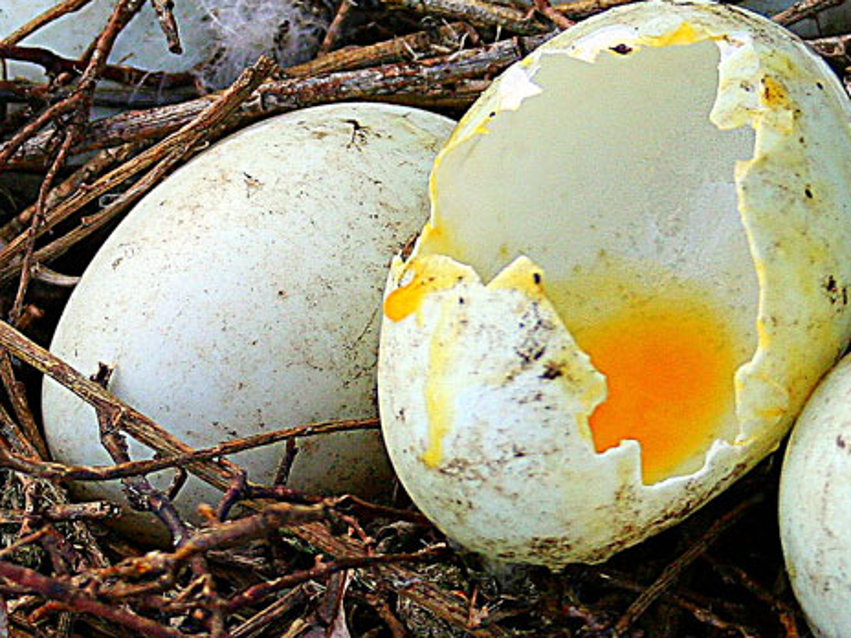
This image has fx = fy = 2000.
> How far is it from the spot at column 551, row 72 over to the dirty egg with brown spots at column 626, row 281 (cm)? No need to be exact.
3
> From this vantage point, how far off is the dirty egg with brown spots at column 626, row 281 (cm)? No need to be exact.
25
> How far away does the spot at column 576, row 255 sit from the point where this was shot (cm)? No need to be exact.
25
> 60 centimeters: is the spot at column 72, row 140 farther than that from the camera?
no
